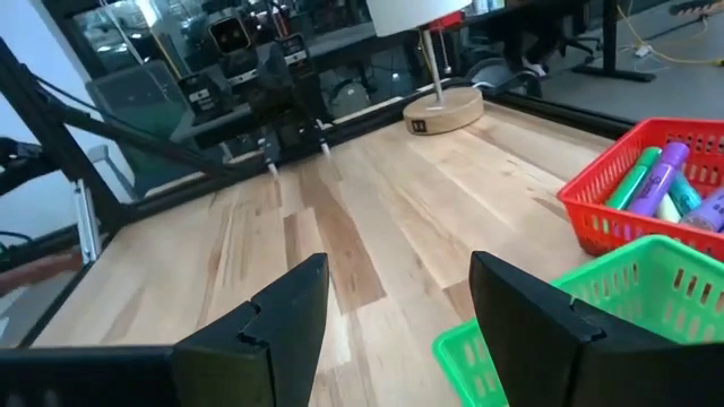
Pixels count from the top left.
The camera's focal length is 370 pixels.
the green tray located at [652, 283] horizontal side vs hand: right
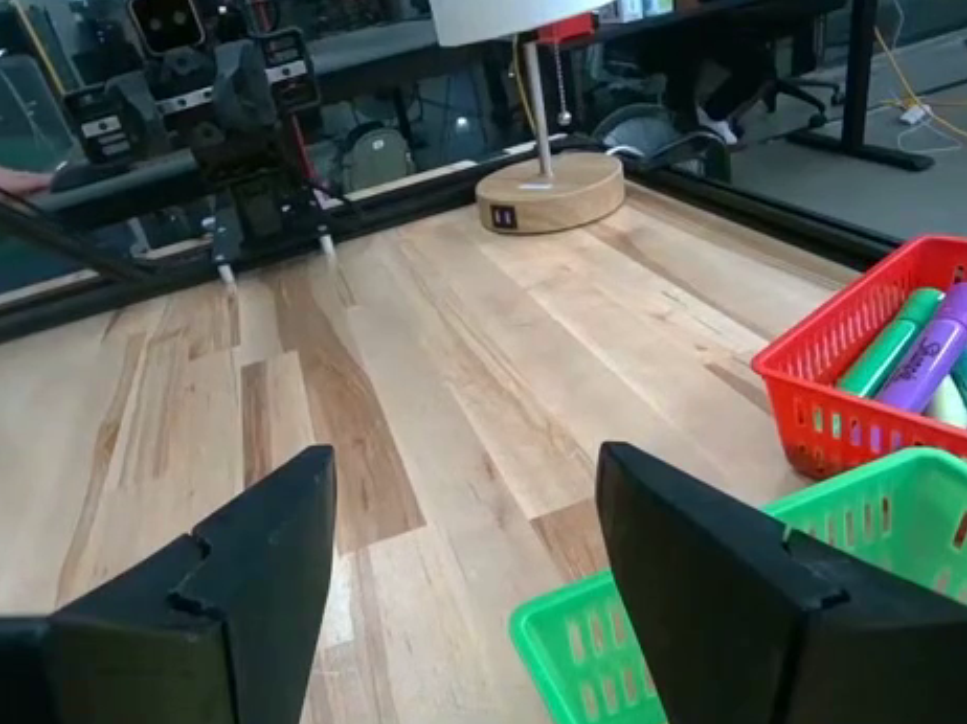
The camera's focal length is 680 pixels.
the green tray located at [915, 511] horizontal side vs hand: right
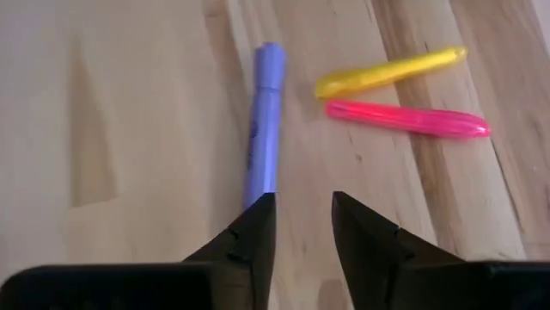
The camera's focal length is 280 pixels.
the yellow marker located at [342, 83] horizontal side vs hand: right
